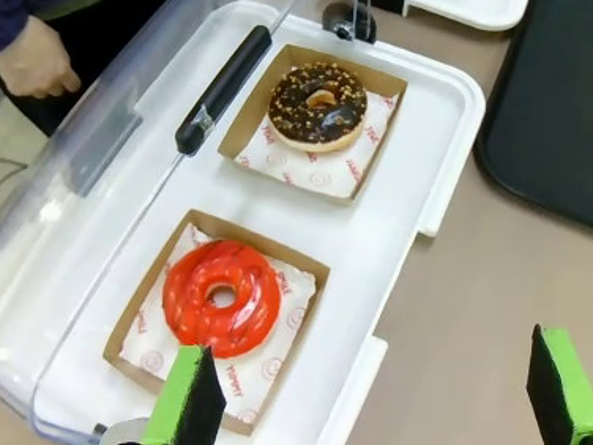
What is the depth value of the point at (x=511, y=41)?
57.0 centimeters.
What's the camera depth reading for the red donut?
44.3 centimeters.
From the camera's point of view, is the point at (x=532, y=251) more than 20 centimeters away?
Yep.
